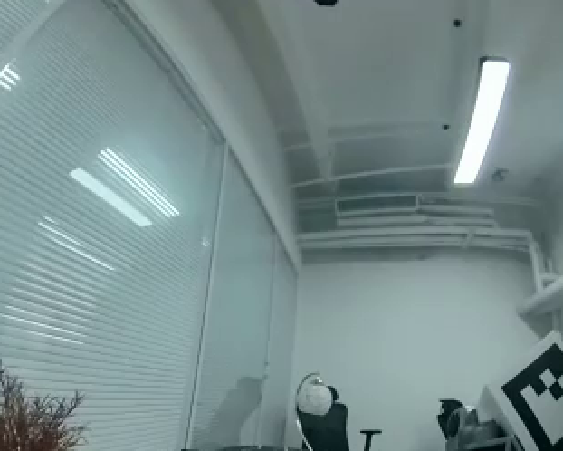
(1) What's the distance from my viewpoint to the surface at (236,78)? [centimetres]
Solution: 203.7 cm
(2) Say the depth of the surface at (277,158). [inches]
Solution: 113.0 in
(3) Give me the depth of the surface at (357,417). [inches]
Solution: 97.6 in
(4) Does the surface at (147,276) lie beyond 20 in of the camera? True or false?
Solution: true
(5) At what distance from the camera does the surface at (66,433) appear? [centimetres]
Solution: 28.3 cm
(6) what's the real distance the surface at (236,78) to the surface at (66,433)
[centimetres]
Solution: 227.9 cm
